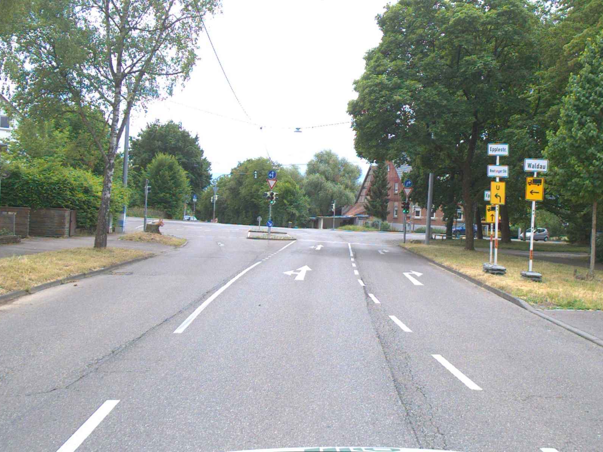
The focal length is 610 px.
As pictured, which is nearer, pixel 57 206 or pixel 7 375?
pixel 7 375

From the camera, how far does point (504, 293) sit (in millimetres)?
13778

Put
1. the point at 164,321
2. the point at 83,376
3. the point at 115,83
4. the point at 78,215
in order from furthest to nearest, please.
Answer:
the point at 78,215 > the point at 115,83 > the point at 164,321 > the point at 83,376

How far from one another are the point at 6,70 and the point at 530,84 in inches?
982

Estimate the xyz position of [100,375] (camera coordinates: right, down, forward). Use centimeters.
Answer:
(-198, 140, 607)

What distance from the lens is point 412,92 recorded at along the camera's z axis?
29.1m

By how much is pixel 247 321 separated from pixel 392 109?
2112 centimetres

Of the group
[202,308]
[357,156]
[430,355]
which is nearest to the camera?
[430,355]

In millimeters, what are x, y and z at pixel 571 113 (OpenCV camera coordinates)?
(7605, -3006, 16902)

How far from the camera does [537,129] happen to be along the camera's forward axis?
31.8 m

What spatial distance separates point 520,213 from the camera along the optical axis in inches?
2258

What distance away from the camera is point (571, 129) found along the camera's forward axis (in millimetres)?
17446

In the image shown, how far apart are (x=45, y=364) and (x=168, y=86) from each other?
56.4 feet

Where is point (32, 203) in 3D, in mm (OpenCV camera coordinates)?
(-11633, -929, 26767)

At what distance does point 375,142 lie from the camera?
3030 cm

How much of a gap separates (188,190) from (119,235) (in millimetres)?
46056

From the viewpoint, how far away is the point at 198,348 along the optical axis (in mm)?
7278

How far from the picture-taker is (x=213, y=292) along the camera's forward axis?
41.7 feet

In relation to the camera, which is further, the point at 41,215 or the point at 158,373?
the point at 41,215

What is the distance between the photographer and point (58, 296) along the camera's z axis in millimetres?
11470

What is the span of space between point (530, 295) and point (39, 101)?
14579mm

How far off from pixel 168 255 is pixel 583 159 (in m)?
14.4

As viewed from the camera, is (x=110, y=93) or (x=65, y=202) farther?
(x=65, y=202)
